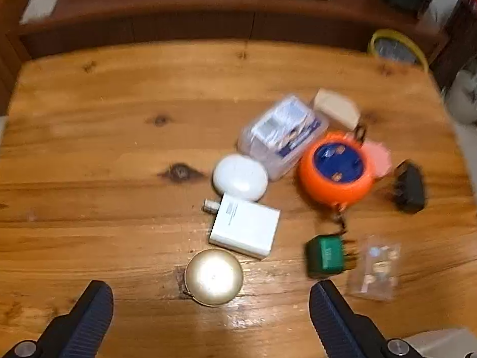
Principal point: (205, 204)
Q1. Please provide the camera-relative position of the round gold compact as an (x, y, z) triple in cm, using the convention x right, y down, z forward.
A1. (0.5, 6.1, 26.2)

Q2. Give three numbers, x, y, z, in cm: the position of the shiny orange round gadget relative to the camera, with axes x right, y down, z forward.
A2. (11.9, -2.4, 27.0)

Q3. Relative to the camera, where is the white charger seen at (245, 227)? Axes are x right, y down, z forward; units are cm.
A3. (3.2, 2.1, 27.0)

